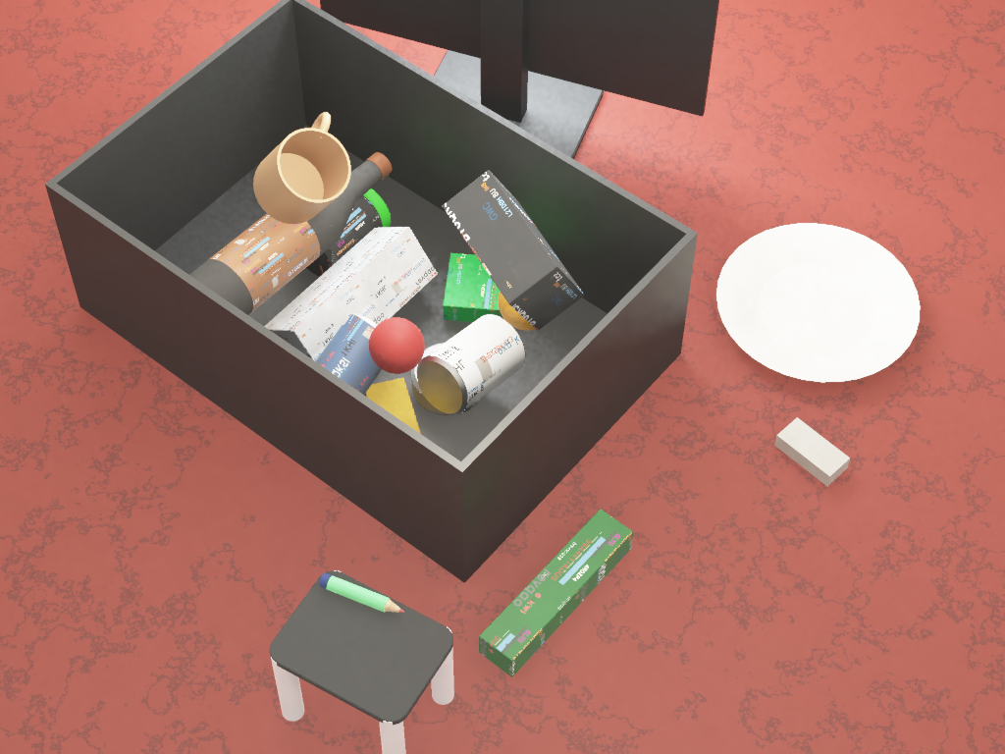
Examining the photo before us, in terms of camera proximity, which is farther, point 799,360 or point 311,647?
point 799,360

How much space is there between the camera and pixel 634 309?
199.2 centimetres

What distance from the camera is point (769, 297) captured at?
224.7 centimetres

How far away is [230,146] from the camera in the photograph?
7.539ft

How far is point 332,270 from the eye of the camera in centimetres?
219.0

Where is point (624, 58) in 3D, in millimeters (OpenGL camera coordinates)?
(150, 391, -2290)

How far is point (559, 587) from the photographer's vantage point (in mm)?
1973

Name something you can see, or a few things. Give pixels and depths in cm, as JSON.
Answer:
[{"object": "box", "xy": [512, 250], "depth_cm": 197.0}, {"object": "bottle", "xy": [284, 244], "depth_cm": 209.8}]

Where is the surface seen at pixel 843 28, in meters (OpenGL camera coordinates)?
(0.463, 0.472, -2.527)

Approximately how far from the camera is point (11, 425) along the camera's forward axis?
84.09 inches

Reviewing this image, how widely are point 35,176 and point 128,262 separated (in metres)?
0.381

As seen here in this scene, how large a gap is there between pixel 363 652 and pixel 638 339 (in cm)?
48.0

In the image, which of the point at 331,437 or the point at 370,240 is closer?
the point at 331,437

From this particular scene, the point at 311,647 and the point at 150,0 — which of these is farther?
the point at 150,0

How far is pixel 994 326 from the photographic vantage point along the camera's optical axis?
2.229 metres

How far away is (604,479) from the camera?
6.882 feet

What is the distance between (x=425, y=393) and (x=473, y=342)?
0.262ft

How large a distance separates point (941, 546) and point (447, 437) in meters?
0.564
